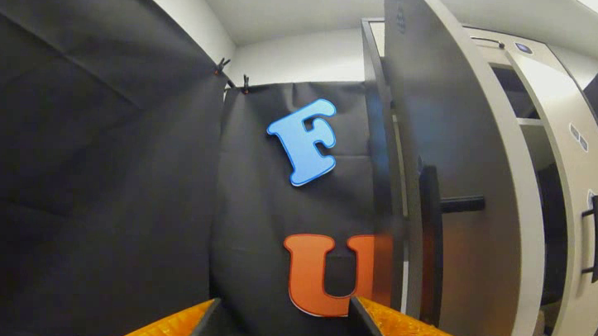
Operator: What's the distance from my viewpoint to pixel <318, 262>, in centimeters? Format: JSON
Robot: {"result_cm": 75}
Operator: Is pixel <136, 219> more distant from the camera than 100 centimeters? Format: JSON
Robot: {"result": false}
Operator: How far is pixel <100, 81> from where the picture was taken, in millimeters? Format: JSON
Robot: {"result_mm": 387}
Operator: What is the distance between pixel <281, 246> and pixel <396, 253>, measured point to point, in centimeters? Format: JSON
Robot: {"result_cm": 52}
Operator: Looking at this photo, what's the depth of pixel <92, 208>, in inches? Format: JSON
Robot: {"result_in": 14}
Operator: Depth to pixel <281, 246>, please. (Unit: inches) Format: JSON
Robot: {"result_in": 30}
